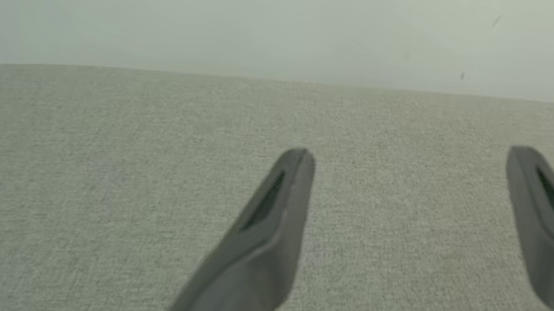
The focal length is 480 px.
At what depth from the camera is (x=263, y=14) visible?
0.65 meters

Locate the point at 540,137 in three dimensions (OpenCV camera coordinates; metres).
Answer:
(0.204, -0.013, 0.339)

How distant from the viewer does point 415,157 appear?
310 millimetres

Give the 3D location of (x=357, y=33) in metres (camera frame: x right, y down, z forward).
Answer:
(0.111, -0.170, 0.649)

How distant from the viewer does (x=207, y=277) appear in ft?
0.26

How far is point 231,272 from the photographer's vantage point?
7.8cm

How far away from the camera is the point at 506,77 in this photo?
0.67m

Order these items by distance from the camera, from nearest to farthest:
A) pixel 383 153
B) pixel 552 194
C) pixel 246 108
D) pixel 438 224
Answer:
1. pixel 552 194
2. pixel 438 224
3. pixel 383 153
4. pixel 246 108

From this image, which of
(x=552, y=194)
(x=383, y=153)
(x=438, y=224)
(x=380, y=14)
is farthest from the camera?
(x=380, y=14)

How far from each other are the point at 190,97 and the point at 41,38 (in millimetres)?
410

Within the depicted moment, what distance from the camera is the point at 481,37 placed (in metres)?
0.64

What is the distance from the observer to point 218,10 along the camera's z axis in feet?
2.13

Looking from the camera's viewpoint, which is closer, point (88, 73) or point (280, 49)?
point (88, 73)

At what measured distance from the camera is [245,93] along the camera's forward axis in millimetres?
392

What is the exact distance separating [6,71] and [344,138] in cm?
28.1

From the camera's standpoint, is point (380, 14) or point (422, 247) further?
point (380, 14)

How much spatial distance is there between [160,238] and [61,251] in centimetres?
4.2

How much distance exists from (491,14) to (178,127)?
0.49 m

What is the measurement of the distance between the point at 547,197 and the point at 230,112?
0.29m

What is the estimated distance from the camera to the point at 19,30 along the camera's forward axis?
0.69 meters

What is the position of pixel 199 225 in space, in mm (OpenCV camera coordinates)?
(-36, 35, 259)

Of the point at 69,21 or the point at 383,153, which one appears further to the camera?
the point at 69,21

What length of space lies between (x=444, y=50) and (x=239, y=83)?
0.37 metres
